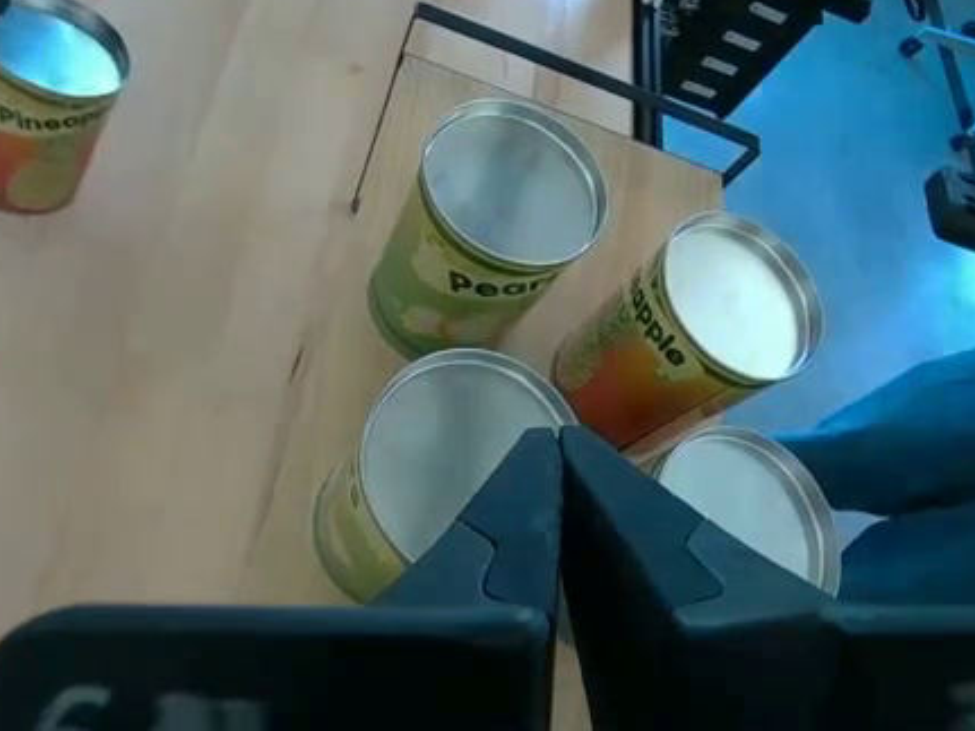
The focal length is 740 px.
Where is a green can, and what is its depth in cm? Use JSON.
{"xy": [505, 211], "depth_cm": 25.0}
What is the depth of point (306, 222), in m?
0.499
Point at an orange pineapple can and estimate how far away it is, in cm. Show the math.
Pixel: (702, 333)
Endpoints: (630, 278), (746, 396)
Apparent size = √((746 − 630)² + (396 − 278)²) = 165 px
Real size ≈ 5.9 cm
Depth = focal length × real size ÷ apparent size = 740 × 5.9 ÷ 165 = 26.5 cm
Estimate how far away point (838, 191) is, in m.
1.955
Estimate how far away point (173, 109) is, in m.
0.500
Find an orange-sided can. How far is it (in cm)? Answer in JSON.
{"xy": [48, 62], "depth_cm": 34.4}
